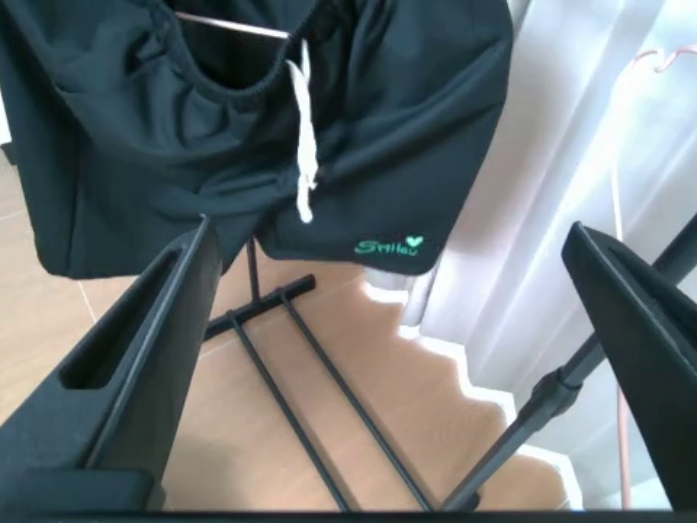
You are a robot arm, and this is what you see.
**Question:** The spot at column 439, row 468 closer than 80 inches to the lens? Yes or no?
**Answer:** Yes

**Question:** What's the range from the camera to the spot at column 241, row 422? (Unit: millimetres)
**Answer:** Approximately 1246 millimetres

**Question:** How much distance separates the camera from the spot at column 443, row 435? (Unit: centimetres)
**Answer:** Approximately 124.5 centimetres

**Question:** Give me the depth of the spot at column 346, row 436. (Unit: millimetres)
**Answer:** Approximately 1234 millimetres

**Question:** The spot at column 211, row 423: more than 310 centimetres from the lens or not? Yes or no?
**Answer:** No

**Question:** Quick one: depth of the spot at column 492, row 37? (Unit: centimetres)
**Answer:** Approximately 46.2 centimetres

